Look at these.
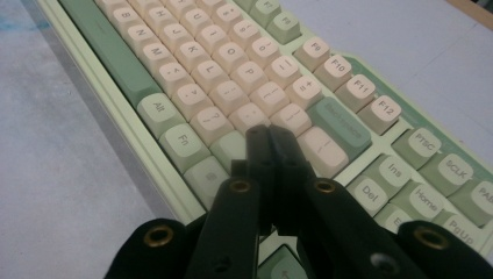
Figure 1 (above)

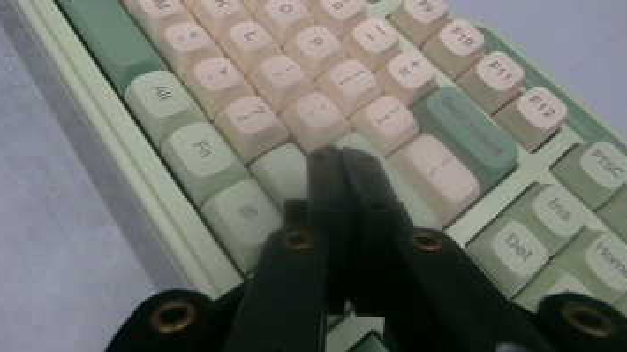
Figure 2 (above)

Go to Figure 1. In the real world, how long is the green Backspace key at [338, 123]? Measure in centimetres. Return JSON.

{"value_cm": 3.6}

